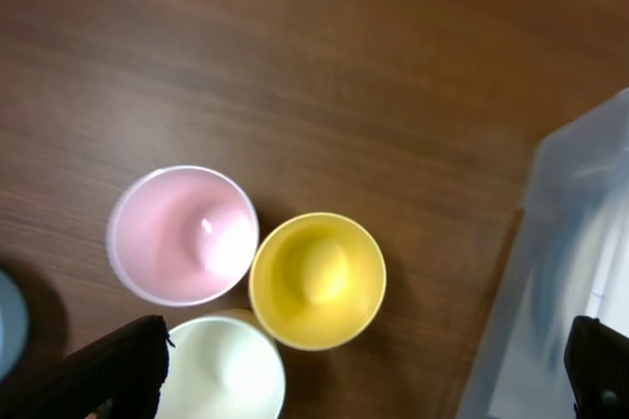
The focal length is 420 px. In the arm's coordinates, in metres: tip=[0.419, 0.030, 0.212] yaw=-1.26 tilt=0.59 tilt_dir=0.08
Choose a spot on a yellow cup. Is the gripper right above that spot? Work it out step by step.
Yellow cup: at (319, 269)
Going straight down, the gripper lands at: (322, 268)
Offset right in the image ≈ -0.002 m
Offset up in the image ≈ 0.000 m
Image right, in the arm's axes = (cos(yaw), sin(yaw)) = (cos(-1.26), sin(-1.26)) = (0.306, -0.952)
Image up, in the arm's axes = (-sin(yaw), cos(yaw)) = (0.952, 0.306)
Move = offset right × image right + offset up × image up = -0.002 × (0.306, -0.952) + 0.000 × (0.952, 0.306) = (-0.001, 0.002) m
Goal = tip + move = (0.419, 0.030) + (-0.001, 0.002) = (0.418, 0.032) m
Distance to move = √((-0.001)² + 0.002²) = 0.002 m
Lined up (within 0.02 m)? 0.002 < 0.02, so yes
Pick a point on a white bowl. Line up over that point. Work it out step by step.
White bowl: at (224, 385)
Going straight down, the gripper lands at: (322, 268)
Offset right in the image ≈ -0.067 m
Offset up in the image ≈ -0.080 m
Image right, in the arm's axes = (cos(yaw), sin(yaw)) = (cos(-1.26), sin(-1.26)) = (0.306, -0.952)
Image up, in the arm's axes = (-sin(yaw), cos(yaw)) = (0.952, 0.306)
Move = offset right × image right + offset up × image up = -0.067 × (0.306, -0.952) + (-0.080) × (0.952, 0.306) = (-0.097, 0.039) m
Goal = tip + move = (0.419, 0.030) + (-0.097, 0.039) = (0.322, 0.069) m
Distance to move = √((-0.097)² + 0.039²) = 0.105 m
Lined up before the move (within 0.02 m)? 0.105 ≥ 0.02, so no
